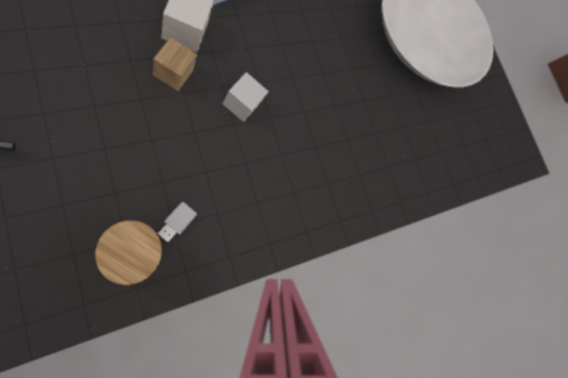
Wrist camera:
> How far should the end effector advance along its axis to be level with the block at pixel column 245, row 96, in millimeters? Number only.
260
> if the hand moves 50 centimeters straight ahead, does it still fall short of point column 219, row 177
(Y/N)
N
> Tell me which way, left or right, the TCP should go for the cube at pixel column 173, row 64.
left
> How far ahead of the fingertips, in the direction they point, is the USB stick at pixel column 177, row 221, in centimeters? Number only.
17.1
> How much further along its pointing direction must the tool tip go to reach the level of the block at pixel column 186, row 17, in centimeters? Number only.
29.1
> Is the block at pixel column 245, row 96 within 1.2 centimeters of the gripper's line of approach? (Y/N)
N
